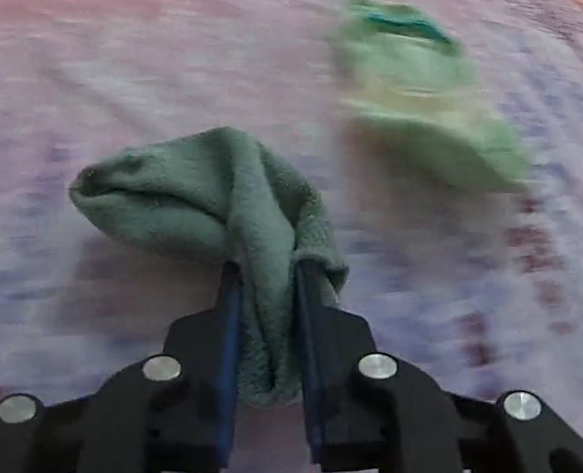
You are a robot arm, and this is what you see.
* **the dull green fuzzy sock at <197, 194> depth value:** 125 mm
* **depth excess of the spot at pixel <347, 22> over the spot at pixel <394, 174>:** 44 mm
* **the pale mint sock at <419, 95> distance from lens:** 181 mm
